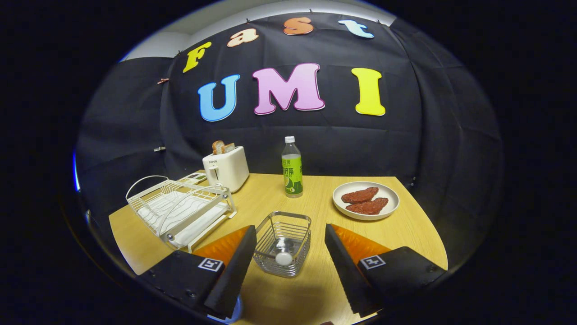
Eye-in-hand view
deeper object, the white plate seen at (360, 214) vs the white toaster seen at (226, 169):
The white toaster
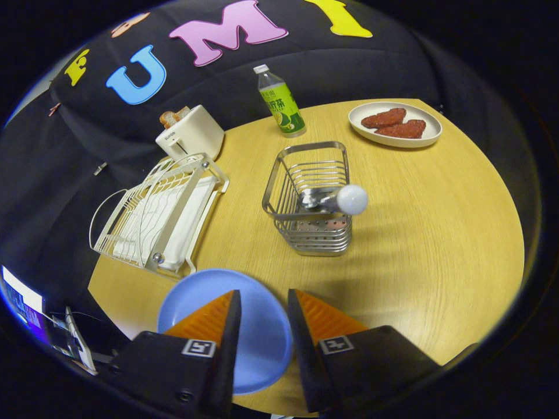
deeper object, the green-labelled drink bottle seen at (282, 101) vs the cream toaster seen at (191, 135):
The cream toaster
